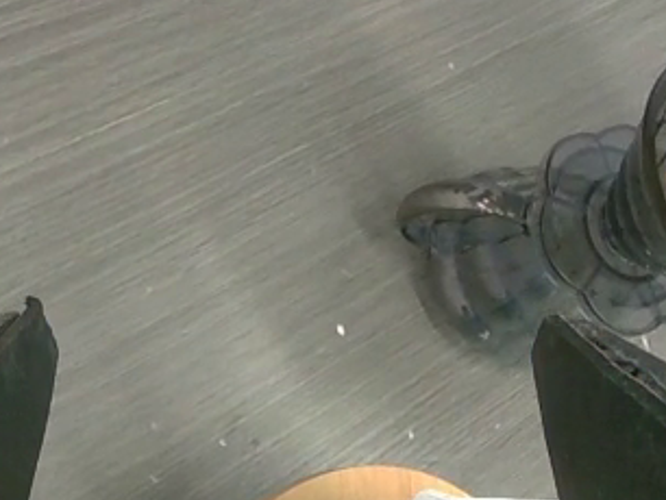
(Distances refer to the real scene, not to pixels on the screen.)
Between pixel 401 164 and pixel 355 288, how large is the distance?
0.076 meters

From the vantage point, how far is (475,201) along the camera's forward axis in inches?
14.91

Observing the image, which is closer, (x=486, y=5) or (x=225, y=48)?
(x=225, y=48)

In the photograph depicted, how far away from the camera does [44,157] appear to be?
39.6cm

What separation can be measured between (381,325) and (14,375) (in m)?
0.316

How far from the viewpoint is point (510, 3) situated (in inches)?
20.50

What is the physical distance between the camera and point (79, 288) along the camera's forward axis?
386mm

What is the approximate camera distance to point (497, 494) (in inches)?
17.03

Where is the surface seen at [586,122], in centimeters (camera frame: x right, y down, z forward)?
(15.3, -7.7, 51.6)

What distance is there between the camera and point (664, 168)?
296 mm

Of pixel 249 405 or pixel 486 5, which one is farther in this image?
pixel 486 5

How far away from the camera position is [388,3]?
1.604ft

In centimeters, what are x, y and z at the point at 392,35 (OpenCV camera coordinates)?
(3.4, -12.2, 48.3)

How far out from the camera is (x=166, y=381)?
0.389 meters

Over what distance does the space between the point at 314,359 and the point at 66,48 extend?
194mm

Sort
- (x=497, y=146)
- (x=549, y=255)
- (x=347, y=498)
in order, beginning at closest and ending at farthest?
(x=347, y=498) < (x=549, y=255) < (x=497, y=146)

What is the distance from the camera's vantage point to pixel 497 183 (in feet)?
1.267

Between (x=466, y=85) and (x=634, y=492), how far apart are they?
40.8 centimetres

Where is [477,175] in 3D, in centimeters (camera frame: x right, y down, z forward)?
(7.8, -4.1, 46.3)

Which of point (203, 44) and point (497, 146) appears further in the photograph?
point (497, 146)

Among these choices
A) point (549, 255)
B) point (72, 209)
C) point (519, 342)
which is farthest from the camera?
point (519, 342)

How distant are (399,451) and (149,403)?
12.4cm

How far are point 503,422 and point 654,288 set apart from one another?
0.385ft
